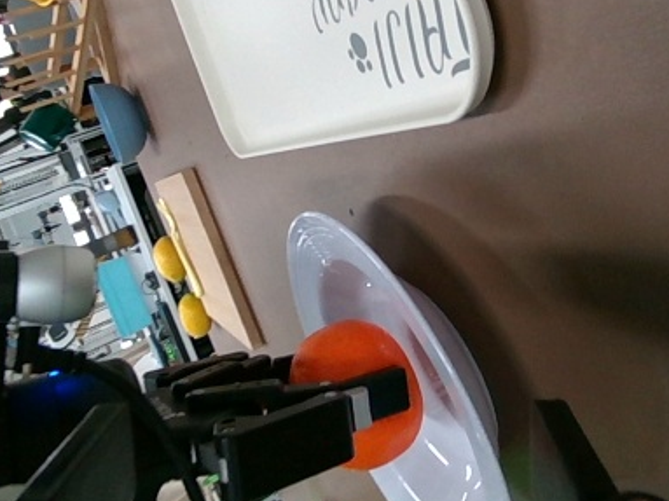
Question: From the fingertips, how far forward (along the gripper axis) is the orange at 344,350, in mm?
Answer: About 181mm along the axis.

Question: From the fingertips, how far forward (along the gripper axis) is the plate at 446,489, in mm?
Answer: About 196mm along the axis.

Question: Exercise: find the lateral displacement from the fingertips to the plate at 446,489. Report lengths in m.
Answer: Estimate: 0.051m right.

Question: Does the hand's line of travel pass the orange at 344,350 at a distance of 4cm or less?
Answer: No.

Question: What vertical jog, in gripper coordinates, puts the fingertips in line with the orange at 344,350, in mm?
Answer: You'd move 57mm down.

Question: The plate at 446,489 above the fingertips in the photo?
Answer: No.

